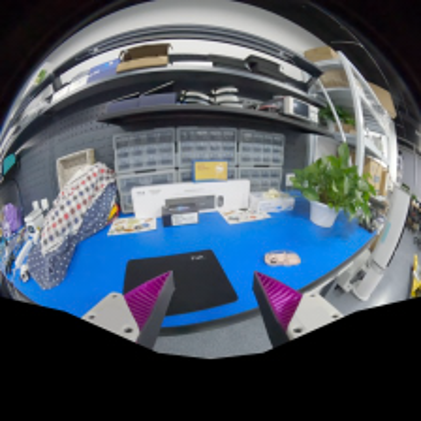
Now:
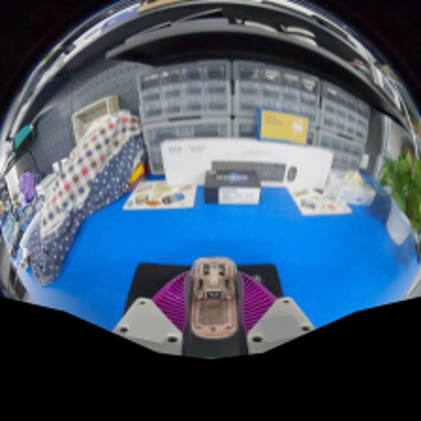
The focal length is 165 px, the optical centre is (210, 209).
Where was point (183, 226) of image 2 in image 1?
[151, 240]
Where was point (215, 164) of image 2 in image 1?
[167, 201]
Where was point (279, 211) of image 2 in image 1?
[212, 225]
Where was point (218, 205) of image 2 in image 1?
[172, 227]
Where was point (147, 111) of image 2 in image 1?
[119, 165]
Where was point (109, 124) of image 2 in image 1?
[93, 173]
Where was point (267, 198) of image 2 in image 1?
[204, 219]
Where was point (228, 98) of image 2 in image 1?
[173, 155]
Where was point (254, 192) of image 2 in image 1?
[194, 215]
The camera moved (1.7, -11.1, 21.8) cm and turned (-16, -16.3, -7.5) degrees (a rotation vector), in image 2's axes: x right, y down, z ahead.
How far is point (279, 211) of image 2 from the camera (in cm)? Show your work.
Same point in image 1: (212, 225)
Lens distortion: small
Without the rotation = (212, 225) rotated by (16, 16.3, 7.5) degrees = (262, 181)
Shift in y = 181 − 211 = -30 px
Pixels from centre = 181 − 209 = -28 px
Depth = (focal length × move down − pixels from centre × move ahead) ÷ shift = (165 × (-11.1) − (-28) × 21.8) ÷ (-30) = (-1831.5 − (-610.4)) ÷ (-30) = -1221.1 ÷ (-30) = 40.7 cm
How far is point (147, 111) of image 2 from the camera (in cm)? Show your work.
Same point in image 1: (119, 165)
Lens distortion: too large to triangulate
Depth ≈ 42.4 cm
